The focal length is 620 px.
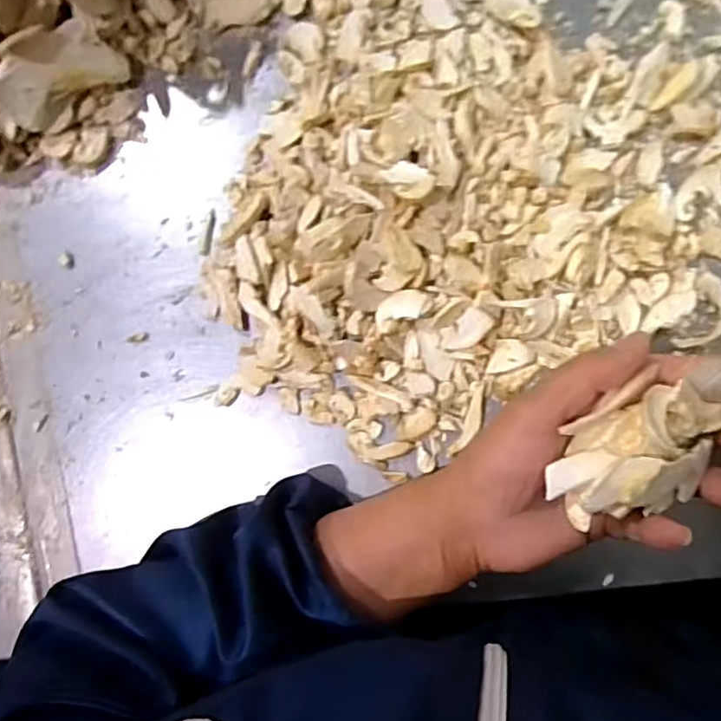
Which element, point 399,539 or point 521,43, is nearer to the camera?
point 399,539

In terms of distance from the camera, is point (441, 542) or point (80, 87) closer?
point (441, 542)

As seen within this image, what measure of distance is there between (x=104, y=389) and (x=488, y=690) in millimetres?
285

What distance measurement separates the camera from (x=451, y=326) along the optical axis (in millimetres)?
349

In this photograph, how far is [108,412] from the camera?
385mm

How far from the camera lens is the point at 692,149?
35.5 centimetres

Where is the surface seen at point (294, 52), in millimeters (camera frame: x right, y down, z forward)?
(-38, -170, 385)

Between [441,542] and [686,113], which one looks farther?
[686,113]

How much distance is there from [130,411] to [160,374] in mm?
31

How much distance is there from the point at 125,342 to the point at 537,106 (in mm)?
272

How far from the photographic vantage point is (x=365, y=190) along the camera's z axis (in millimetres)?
358

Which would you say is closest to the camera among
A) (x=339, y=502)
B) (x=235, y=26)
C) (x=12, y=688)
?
(x=12, y=688)

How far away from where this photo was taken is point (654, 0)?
36.8 centimetres

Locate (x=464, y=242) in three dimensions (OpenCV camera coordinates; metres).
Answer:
(0.056, -0.060, 0.347)

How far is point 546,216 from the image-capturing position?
355mm

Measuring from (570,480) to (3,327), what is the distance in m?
0.353

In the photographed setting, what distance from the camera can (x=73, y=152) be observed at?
0.394m

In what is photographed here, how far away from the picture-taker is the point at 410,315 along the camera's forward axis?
1.136 ft

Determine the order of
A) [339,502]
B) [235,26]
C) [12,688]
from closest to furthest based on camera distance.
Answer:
[12,688] → [339,502] → [235,26]

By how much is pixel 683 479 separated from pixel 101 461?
328 millimetres

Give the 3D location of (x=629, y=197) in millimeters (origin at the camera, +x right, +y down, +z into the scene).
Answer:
(147, -85, 357)

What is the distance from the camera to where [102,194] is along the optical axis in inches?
15.48

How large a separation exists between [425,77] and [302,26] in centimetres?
7.8
